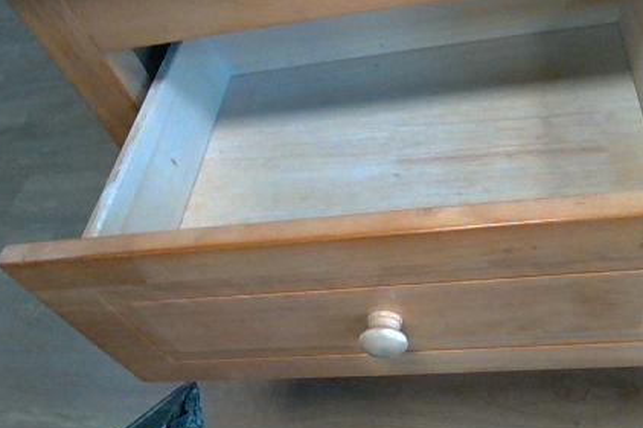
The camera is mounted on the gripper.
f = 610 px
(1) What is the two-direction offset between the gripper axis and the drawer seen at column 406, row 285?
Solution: 0.2 centimetres to the left / 8.3 centimetres down
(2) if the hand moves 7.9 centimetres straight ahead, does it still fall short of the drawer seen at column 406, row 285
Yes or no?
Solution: Yes
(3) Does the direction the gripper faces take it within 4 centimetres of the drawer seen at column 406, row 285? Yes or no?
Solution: No
